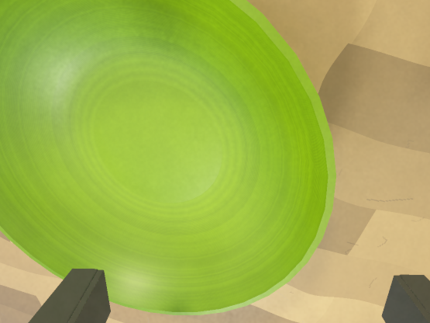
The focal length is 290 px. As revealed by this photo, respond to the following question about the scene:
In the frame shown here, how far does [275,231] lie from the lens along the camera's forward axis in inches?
6.08

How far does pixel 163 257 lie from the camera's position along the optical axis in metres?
0.193

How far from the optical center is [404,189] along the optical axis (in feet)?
0.506

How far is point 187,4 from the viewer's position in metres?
0.111

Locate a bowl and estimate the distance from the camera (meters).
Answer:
(150, 140), 0.169 meters

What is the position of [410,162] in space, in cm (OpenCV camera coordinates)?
(10.0, 0.1, 14.7)

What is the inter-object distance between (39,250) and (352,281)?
201 mm

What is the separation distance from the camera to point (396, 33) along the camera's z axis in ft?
0.402

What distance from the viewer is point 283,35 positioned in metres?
0.133

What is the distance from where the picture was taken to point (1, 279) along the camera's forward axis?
283 mm

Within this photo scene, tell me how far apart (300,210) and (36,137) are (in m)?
0.151

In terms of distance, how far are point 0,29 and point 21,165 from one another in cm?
7.6

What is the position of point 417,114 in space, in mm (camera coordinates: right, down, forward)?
(95, -22, 136)

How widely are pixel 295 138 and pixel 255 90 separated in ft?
0.091

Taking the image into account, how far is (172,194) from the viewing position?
0.185m
